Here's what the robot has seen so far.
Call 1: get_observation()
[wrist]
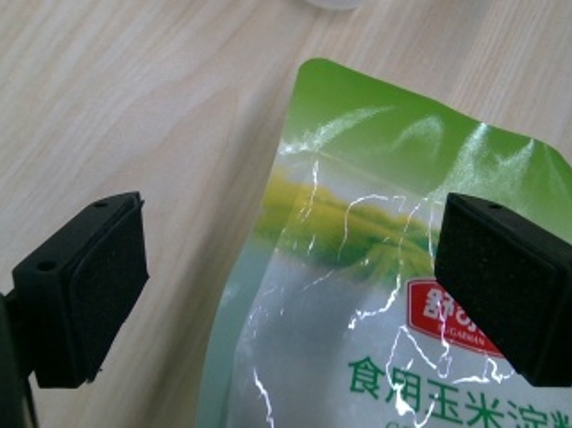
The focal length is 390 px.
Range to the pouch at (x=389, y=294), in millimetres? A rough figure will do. approximately 131 mm
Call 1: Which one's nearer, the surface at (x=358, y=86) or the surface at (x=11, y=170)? the surface at (x=11, y=170)
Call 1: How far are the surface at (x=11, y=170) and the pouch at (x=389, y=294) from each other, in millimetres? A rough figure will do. approximately 133 mm
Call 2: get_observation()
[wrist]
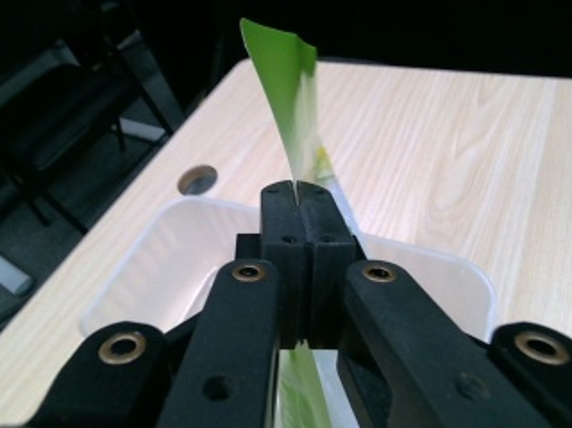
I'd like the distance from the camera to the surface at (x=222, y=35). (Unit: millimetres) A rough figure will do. approximately 1254 mm
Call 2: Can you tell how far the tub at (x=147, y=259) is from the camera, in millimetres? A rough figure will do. approximately 295 mm
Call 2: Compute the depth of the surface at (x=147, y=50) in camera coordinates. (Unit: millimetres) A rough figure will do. approximately 2009 mm
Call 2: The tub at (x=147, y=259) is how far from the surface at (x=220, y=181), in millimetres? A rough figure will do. approximately 166 mm
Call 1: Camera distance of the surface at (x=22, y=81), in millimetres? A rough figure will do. approximately 131 mm
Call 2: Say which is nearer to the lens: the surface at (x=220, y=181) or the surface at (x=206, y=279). the surface at (x=206, y=279)
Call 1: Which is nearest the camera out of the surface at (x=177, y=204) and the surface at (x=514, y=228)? the surface at (x=514, y=228)
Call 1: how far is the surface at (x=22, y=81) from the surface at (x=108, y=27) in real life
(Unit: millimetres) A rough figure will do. approximately 37 mm
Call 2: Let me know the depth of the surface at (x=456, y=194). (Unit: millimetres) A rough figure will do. approximately 365 mm
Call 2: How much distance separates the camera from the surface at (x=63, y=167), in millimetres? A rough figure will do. approximately 992 mm
